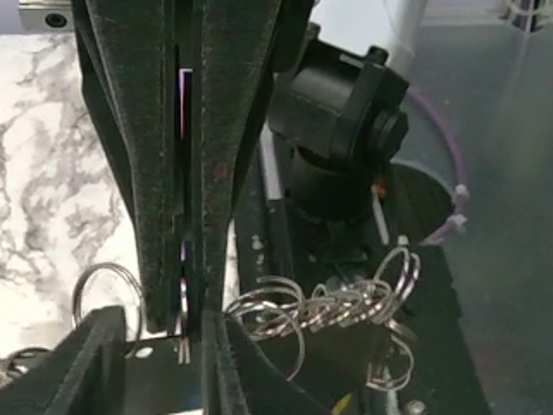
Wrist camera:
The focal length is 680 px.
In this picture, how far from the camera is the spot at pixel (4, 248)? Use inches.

~19.6 in

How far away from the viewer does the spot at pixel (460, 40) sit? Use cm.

~74.0 cm

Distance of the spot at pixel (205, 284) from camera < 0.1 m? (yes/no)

no

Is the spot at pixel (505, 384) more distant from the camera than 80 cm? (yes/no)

no

